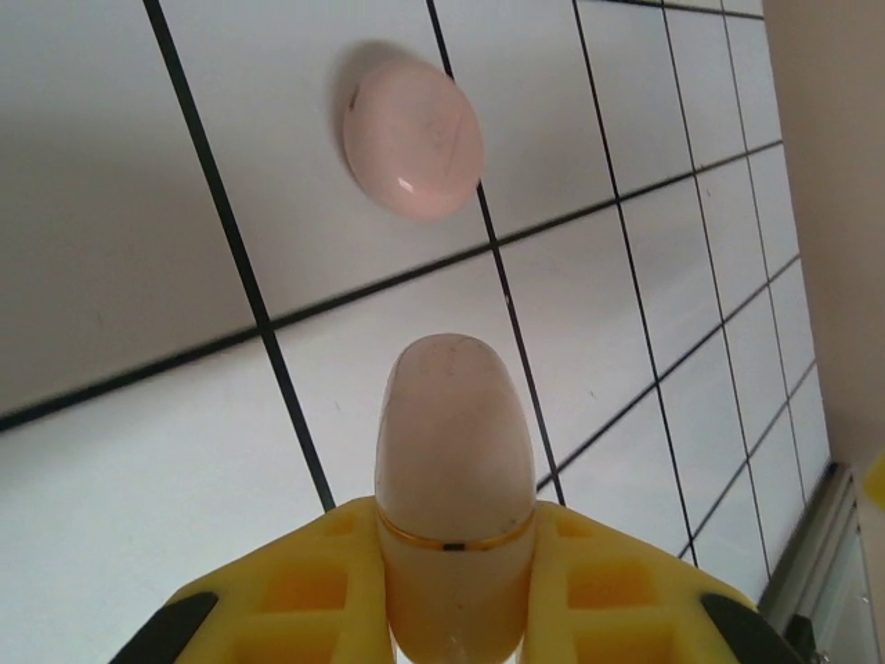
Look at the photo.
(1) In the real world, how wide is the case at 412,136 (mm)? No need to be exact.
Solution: 46 mm
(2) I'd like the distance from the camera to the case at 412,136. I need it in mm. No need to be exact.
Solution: 162 mm
